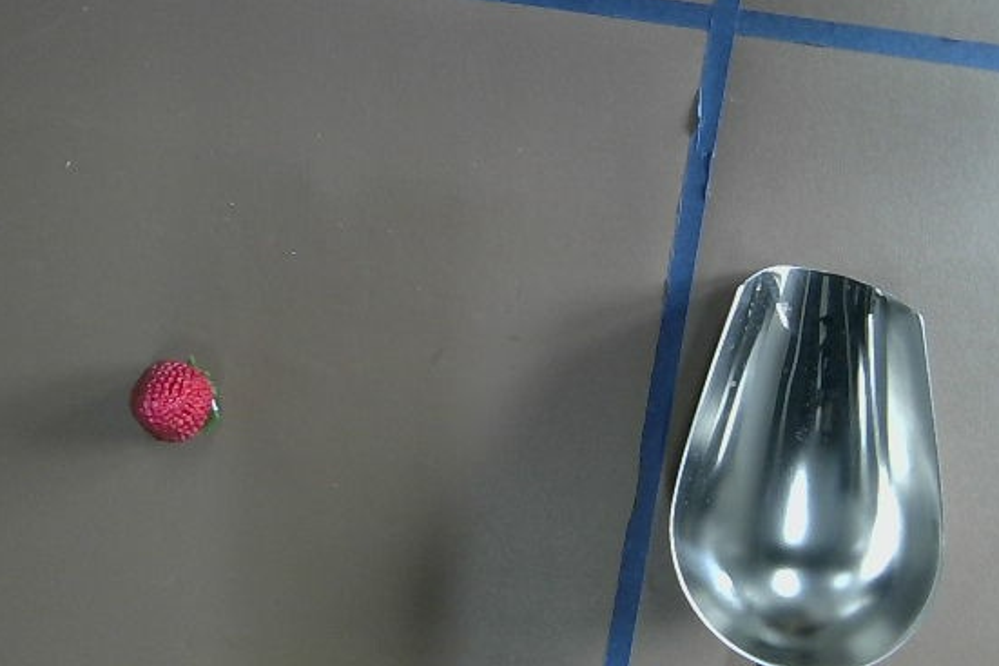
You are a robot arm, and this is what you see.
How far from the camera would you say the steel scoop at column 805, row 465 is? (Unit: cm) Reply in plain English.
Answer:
The camera is separated from the steel scoop at column 805, row 465 by 31.7cm.
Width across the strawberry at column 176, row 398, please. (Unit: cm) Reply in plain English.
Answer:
In reality, the strawberry at column 176, row 398 is 3.3cm wide.
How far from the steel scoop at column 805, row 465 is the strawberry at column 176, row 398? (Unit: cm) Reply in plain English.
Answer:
Straight-line distance, the strawberry at column 176, row 398 to the steel scoop at column 805, row 465: 24.2cm.
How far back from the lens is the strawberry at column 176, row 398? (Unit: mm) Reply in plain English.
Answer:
The z-distance from the camera to the strawberry at column 176, row 398 is 325mm.
